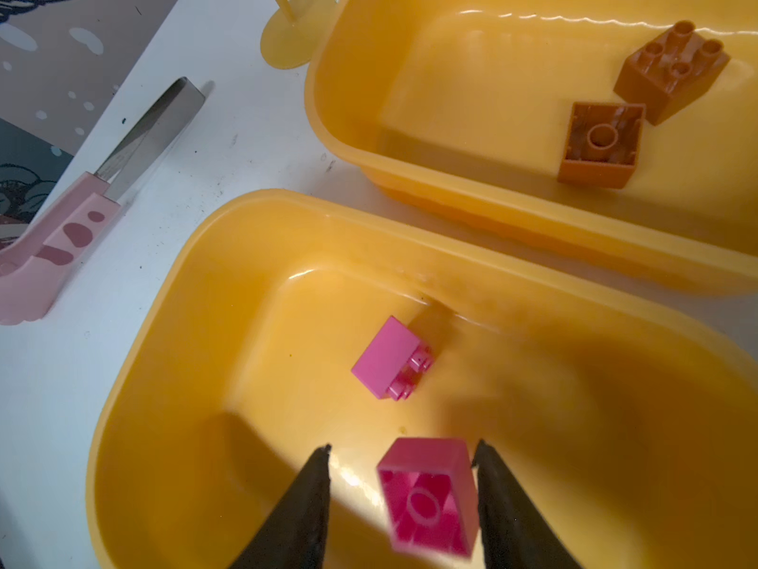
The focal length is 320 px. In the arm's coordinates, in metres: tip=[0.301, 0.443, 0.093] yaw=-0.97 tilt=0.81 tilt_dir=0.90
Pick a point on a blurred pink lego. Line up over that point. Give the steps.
Blurred pink lego: at (426, 494)
Going straight down, the gripper lands at: (427, 447)
Gap right in the picture ≈ -0.001 m
Gap up in the picture ≈ -0.014 m
Picture right, in the arm's axes = (cos(yaw), sin(yaw)) = (cos(-0.97), sin(-0.97)) = (0.565, -0.825)
Picture up, in the arm's axes = (-sin(yaw), cos(yaw)) = (0.825, 0.565)
Move = gap right * picture right + gap up * picture up = -0.001 * (0.565, -0.825) + (-0.014) * (0.825, 0.565) = (-0.012, -0.007) m
Goal = tip + move = (0.301, 0.443) + (-0.012, -0.007) = (0.289, 0.436) m
Distance to move = sqrt((-0.012)^2 + (-0.007)^2) = 0.014 m
Lined up before moving (within 0.02 m)? 0.014 < 0.02, so yes
